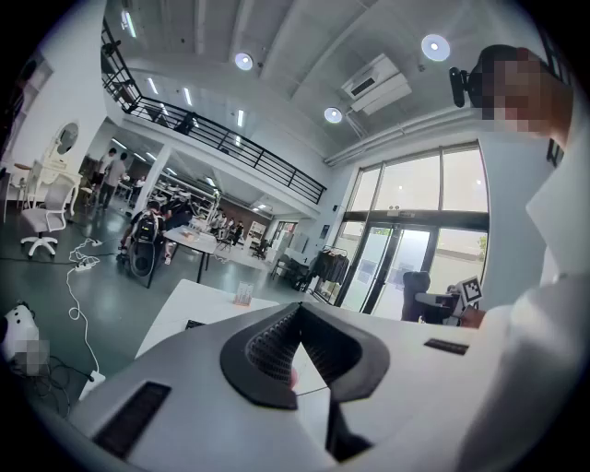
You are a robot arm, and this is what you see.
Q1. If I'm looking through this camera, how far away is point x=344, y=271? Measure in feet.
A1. 10.3 feet

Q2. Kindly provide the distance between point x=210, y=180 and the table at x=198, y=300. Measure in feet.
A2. 19.0 feet

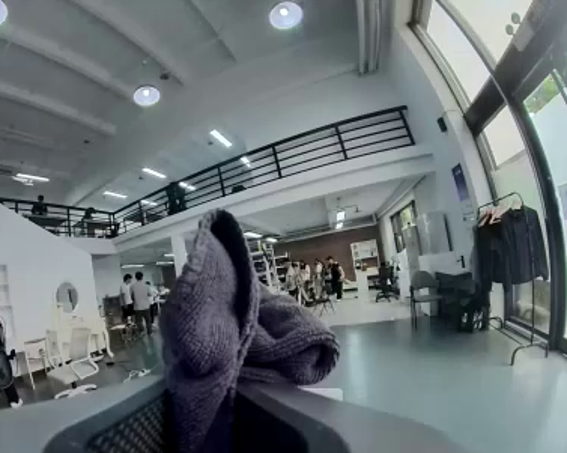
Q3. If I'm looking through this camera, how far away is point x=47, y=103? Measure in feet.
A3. 10.8 feet

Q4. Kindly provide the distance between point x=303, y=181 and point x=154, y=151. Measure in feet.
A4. 13.9 feet

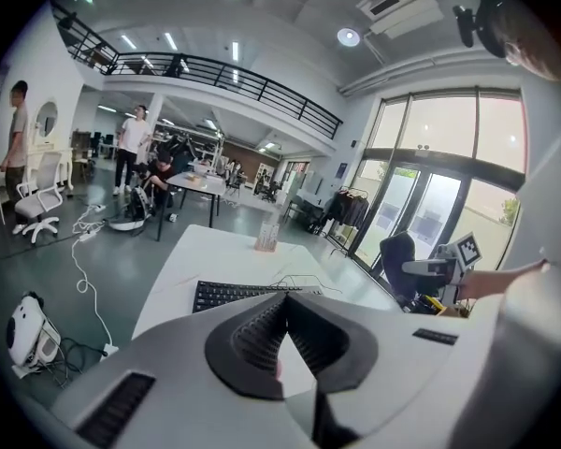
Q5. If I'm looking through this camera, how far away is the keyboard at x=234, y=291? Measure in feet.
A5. 1.2 feet

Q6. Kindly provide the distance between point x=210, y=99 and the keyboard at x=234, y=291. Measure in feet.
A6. 14.1 feet

